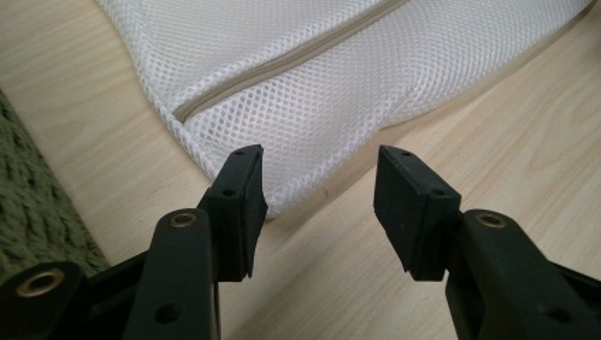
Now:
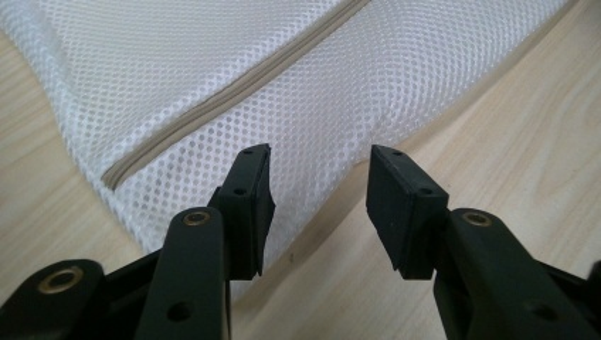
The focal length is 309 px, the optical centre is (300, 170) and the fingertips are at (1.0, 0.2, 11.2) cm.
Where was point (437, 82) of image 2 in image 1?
[455, 69]
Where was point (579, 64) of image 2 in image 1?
[570, 74]
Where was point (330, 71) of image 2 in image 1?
[368, 53]
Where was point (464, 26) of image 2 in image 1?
[480, 30]
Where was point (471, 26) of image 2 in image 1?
[485, 31]
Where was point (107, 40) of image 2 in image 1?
[179, 8]
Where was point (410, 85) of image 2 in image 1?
[434, 68]
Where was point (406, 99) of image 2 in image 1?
[430, 78]
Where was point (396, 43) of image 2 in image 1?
[424, 35]
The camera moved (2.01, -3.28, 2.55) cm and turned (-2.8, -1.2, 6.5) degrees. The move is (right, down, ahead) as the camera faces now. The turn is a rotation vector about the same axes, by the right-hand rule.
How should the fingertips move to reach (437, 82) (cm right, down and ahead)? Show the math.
Same point in image 1: (455, 69)
Lens distortion: small
Corrected for the turn = (455, 69) rotated by (2.8, 1.2, -6.5) degrees = (452, 33)
Parallax in y = 33 − 82 = -49 px
Pixels from centre = 33 − 170 = -137 px
Depth = (focal length × move down − pixels from centre × move ahead) ÷ parallax = (309 × (-3.28) − (-137) × 2.55) ÷ (-49) = (-1013.52 − (-349.35)) ÷ (-49) = -664.17 ÷ (-49) = 13.6 cm
Right of the camera = (x − centre x) × depth ÷ focal length = (437 − 300) × 13.6 ÷ 309 = 6.0 cm
Down from the camera = (y − centre y) × depth ÷ focal length = (82 − 170) × 13.6 ÷ 309 = -3.9 cm
From the fingertips = (right, down, depth) − fingertips = (6.0, -3.9, 13.6) − (1.0, 0.2, 11.2) = (5.0, -4.1, 2.4) cm
Would the fingertips close on that exact spot? no
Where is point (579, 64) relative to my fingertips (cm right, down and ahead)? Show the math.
Same point in image 1: (570, 74)
Lens distortion: small
Corrected for the turn = (570, 74) rotated by (2.8, 1.2, -6.5) degrees = (573, 23)
Parallax in y = 23 − 64 = -41 px
Pixels from centre = 23 − 170 = -147 px
Depth = (focal length × move down − pixels from centre × move ahead) ÷ parallax = (309 × (-3.28) − (-147) × 2.55) ÷ (-41) = (-1013.52 − (-374.85)) ÷ (-41) = -638.67 ÷ (-41) = 15.6 cm
Right of the camera = (x − centre x) × depth ÷ focal length = (579 − 300) × 15.6 ÷ 309 = 14.1 cm
Down from the camera = (y − centre y) × depth ÷ focal length = (64 − 170) × 15.6 ÷ 309 = -5.4 cm
From the fingertips = (right, down, depth) − fingertips = (14.1, -5.4, 15.6) − (1.0, 0.2, 11.2) = (13.1, -5.6, 4.4) cm
Would the fingertips close on that exact spot? no
